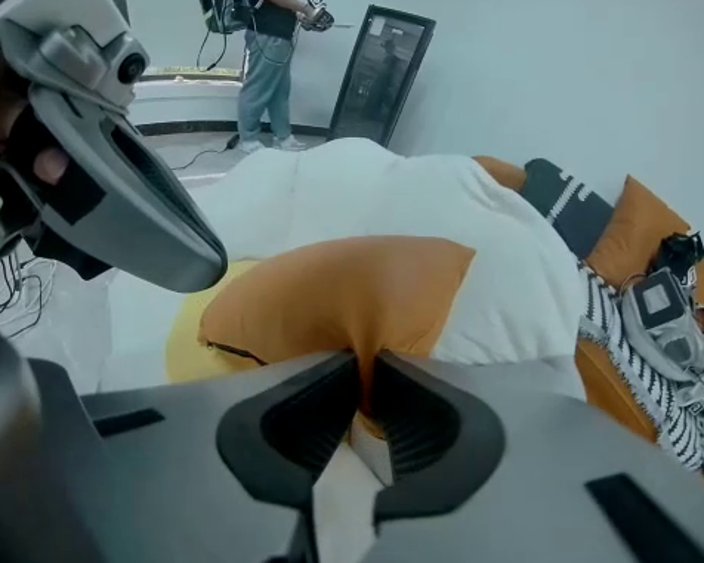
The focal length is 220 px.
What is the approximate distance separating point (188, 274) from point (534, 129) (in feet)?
4.926

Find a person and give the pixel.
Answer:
(274,14)

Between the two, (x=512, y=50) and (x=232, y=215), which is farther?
(x=512, y=50)

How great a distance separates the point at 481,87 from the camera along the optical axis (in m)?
0.920

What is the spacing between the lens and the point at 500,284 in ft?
0.885

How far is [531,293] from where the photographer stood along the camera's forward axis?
246 mm

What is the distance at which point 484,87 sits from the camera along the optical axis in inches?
35.67

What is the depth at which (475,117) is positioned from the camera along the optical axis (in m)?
1.036

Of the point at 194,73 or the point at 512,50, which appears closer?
the point at 512,50

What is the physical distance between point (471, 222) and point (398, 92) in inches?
41.52

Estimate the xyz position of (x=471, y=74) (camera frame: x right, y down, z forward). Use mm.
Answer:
(745, -1276, 923)

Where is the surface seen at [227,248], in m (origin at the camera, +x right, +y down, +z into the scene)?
(-0.276, -0.064, 0.461)

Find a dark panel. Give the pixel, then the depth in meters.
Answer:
(380, 73), 0.869 meters

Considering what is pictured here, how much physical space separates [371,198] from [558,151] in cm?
117.5

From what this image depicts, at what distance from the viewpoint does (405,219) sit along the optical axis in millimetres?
386

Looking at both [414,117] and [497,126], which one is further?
[414,117]

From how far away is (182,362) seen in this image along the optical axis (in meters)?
0.331

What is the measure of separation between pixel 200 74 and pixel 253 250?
201.8 centimetres

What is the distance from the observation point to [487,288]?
0.279 meters
